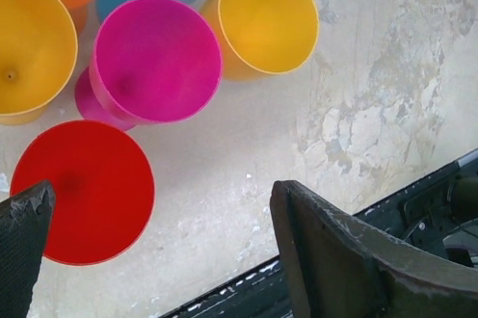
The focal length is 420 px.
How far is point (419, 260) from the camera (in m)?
0.081
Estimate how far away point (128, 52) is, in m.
0.325
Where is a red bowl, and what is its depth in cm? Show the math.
Position in the image: (97, 223)
Edges: (52, 127), (121, 252)
Apparent size = √((121 - 52)² + (252 - 127)²) = 143 px
Physical size ≈ 8.4 cm
Depth = focal length · physical size / apparent size = 420 · 8.4 / 143 = 24.7 cm
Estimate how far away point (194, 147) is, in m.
0.443
